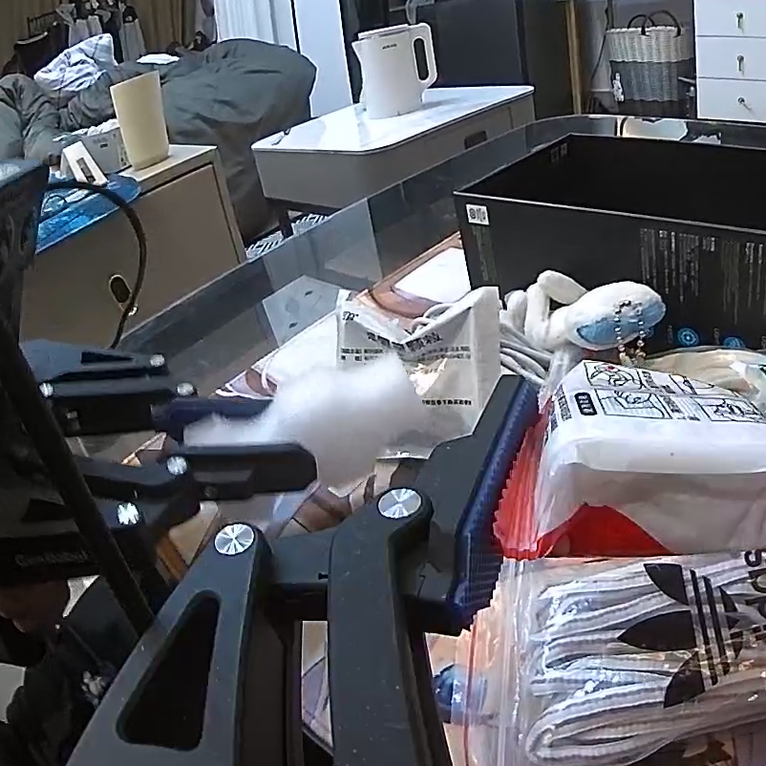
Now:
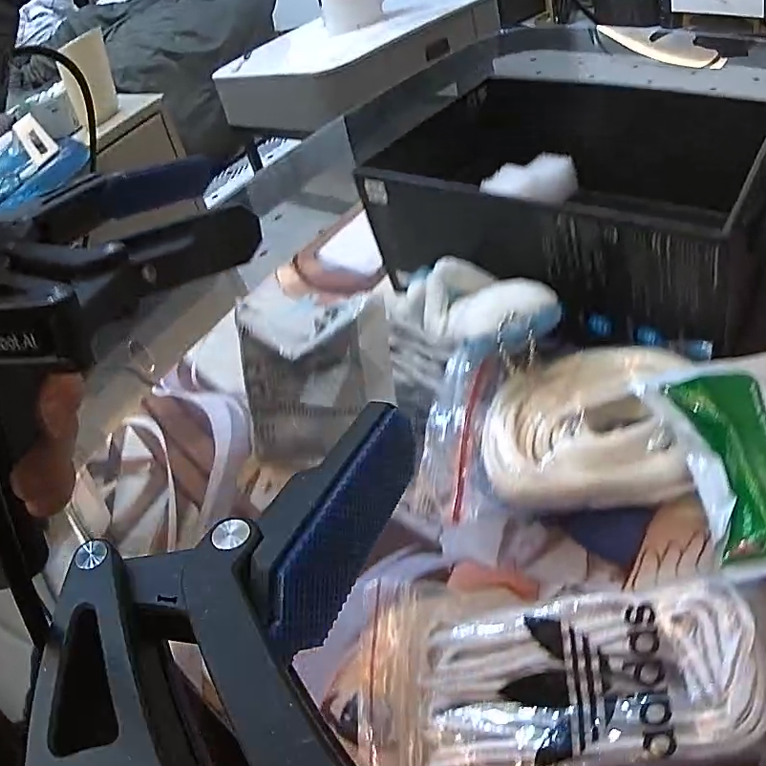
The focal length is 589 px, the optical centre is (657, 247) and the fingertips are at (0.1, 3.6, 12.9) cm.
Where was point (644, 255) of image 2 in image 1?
[737, 262]
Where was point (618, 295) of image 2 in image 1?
[708, 304]
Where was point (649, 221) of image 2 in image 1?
[745, 230]
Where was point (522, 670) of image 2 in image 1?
[644, 615]
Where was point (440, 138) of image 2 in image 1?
[527, 182]
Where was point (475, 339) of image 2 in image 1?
[592, 326]
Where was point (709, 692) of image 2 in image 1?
out of view
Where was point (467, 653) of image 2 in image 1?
[584, 605]
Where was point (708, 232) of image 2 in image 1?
out of view
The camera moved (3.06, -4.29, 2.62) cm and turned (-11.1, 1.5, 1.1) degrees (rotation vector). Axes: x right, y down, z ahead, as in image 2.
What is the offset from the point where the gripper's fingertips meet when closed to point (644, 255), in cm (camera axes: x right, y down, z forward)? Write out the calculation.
In image 1: (737, 262)
Lens distortion: small
With the camera's turn undone = (737, 262) rotated by (11.1, -1.5, -1.1) degrees = (721, 146)
Shift in y = 146 - 255 = -109 px
Pixels from centre = 146 - 247 = -101 px
Depth = (focal length × move down - pixels from centre × move ahead) / shift = (589 × (-4.29) - (-101) × 2.62) / (-109) = (-2526.81 - (-264.62)) / (-109) = -2262.19 / (-109) = 20.8 cm
Right of the camera = (x - centre x) × depth / focal length = (644 - 657) × 20.8 / 589 = -0.5 cm
Down from the camera = (y - centre y) × depth / focal length = (255 - 247) × 20.8 / 589 = 0.3 cm
Offset = (right, down, depth) - fingertips = (-0.5, 0.3, 20.8) - (0.1, 3.6, 12.9) = (-0.6, -3.3, 7.9) cm
Would closing now pinch that exact spot? no
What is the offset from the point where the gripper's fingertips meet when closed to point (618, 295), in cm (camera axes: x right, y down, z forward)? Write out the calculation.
In image 1: (708, 304)
Lens distortion: small
With the camera's turn undone = (708, 304) rotated by (11.1, -1.5, -1.1) degrees = (692, 189)
Shift in y = 189 - 295 = -106 px
Pixels from centre = 189 - 247 = -58 px
Depth = (focal length × move down - pixels from centre × move ahead) / shift = (589 × (-4.29) - (-58) × 2.62) / (-106) = (-2526.81 - (-151.96)) / (-106) = -2374.85 / (-106) = 22.4 cm
Right of the camera = (x - centre x) × depth / focal length = (618 - 657) × 22.4 / 589 = -1.5 cm
Down from the camera = (y - centre y) × depth / focal length = (295 - 247) × 22.4 / 589 = 1.8 cm
Offset = (right, down, depth) - fingertips = (-1.5, 1.8, 22.4) - (0.1, 3.6, 12.9) = (-1.6, -1.8, 9.5) cm
Would closing now pinch that exact spot? no
